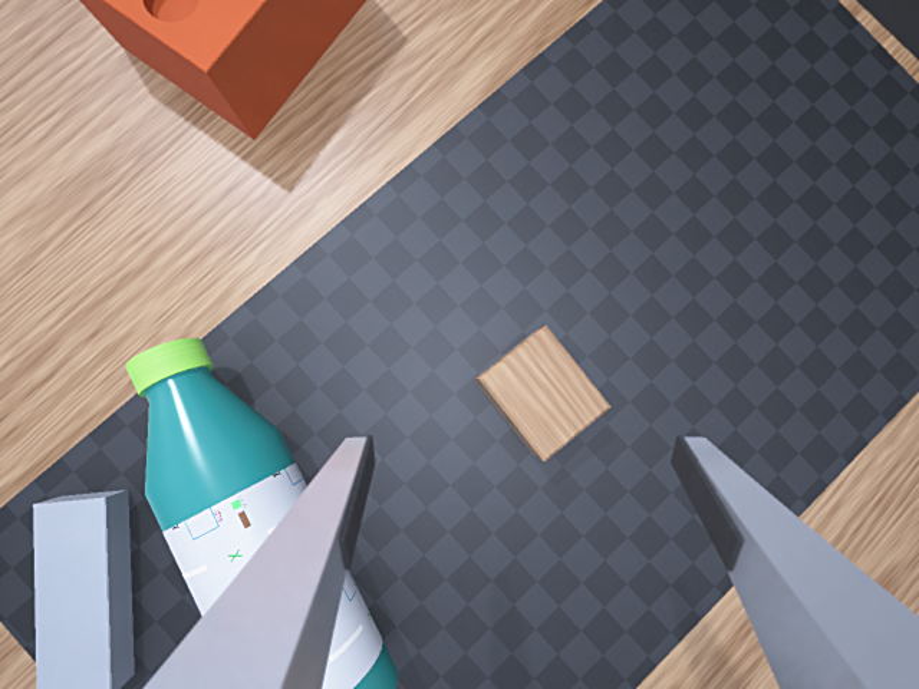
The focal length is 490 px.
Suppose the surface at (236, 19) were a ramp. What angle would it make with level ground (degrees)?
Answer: 1°.
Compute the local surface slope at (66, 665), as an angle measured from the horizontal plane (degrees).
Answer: 0°.
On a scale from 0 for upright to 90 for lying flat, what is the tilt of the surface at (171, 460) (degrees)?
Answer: 65°.
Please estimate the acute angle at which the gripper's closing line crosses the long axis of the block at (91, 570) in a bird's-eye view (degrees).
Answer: 85°.
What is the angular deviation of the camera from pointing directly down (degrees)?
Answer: 6°.
